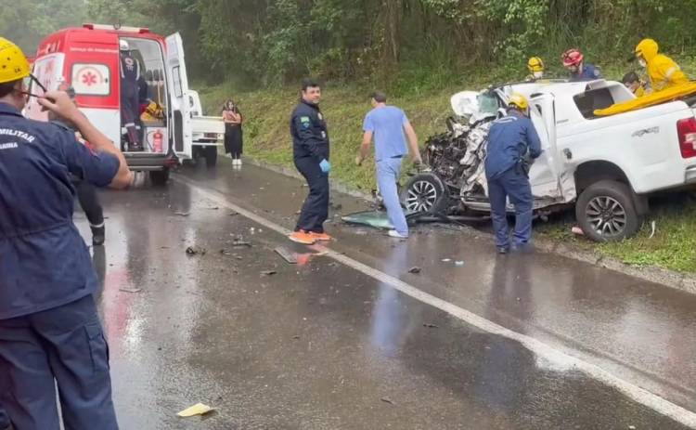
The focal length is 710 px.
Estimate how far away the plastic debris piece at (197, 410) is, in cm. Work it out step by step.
Endpoints: (176, 413), (214, 409)
Actual size ≈ 21.7 cm
Size in pixels = √((214 - 176)² + (413 - 409)²) = 38 px
Depth = focal length · actual size / size in pixels = 710 · 21.7 / 38 = 405.4 cm
